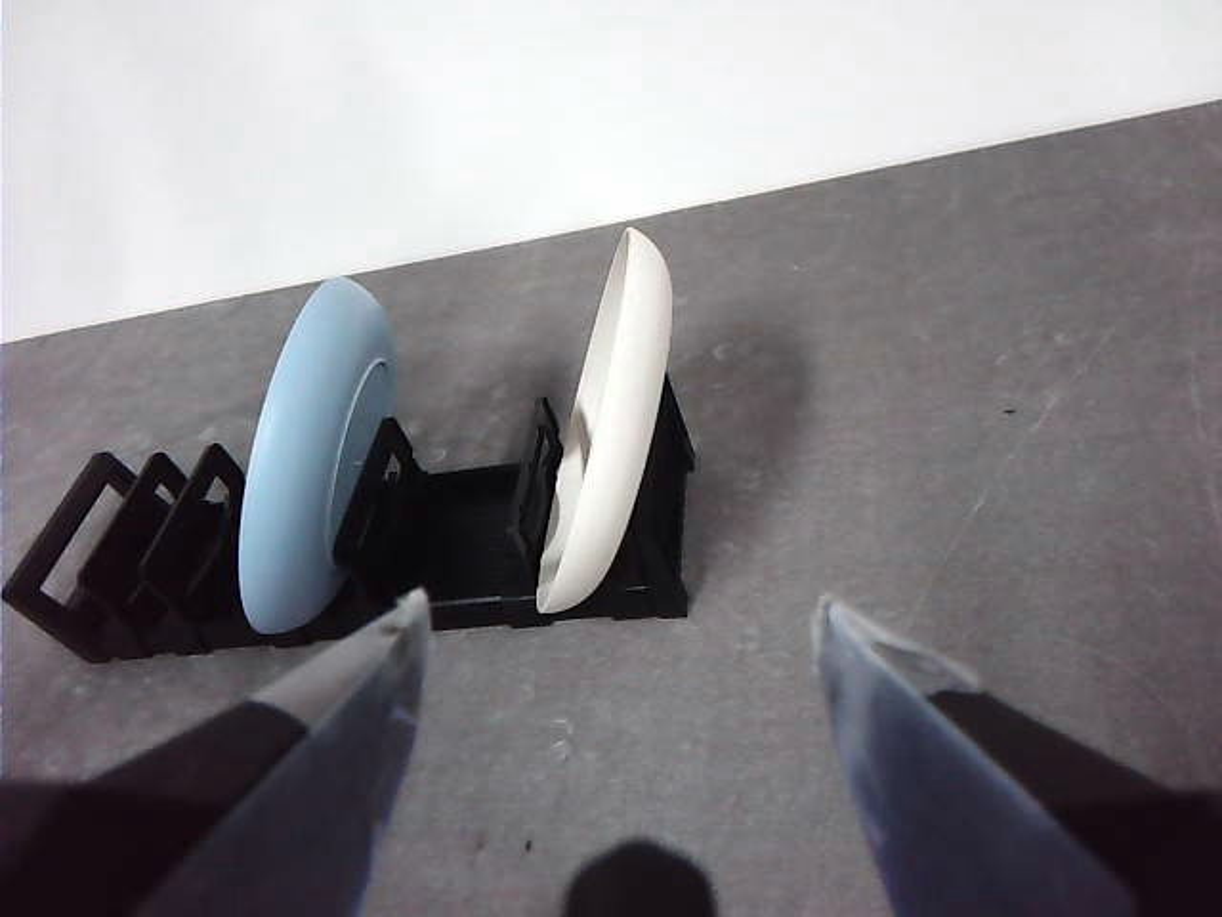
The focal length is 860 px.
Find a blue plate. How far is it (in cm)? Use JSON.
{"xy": [316, 449], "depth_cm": 40.5}
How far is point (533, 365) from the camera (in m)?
0.65
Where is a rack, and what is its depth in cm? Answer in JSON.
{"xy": [403, 543], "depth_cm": 54.4}
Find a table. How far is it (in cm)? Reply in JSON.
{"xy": [957, 383], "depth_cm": 52.1}
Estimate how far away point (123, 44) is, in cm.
69.1
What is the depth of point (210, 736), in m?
0.09
